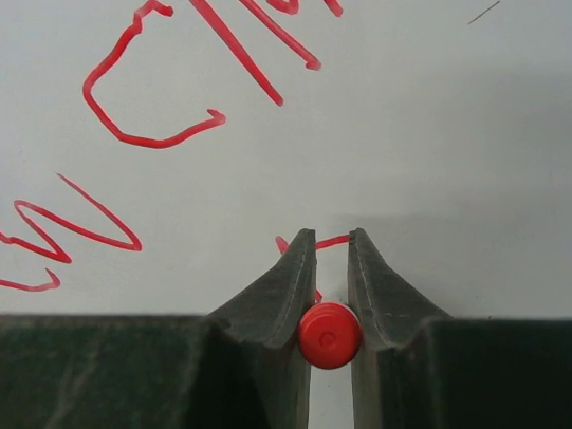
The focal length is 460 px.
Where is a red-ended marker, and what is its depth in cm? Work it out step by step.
Pixel: (329, 333)
Edge pixels: (329, 302), (329, 369)
Apparent size = 369 - 302 = 67 px
Physical size ≈ 1.3 cm
Depth = focal length × physical size / apparent size = 460 × 1.3 / 67 = 8.9 cm
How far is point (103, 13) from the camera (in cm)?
13.7
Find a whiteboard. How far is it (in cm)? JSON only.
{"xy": [537, 138], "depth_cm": 16.8}
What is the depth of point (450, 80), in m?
0.15
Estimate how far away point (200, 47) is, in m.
0.14
